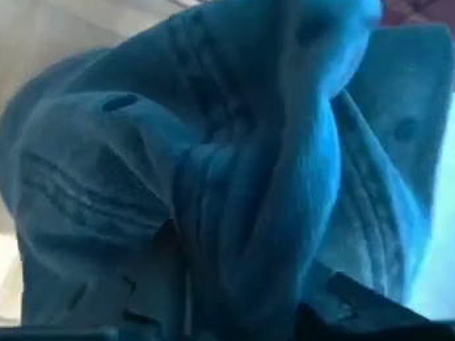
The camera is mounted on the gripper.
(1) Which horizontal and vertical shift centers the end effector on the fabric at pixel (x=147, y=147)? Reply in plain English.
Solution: Move 0.7 inches left and 0.9 inches up to align with the fabric at pixel (x=147, y=147).
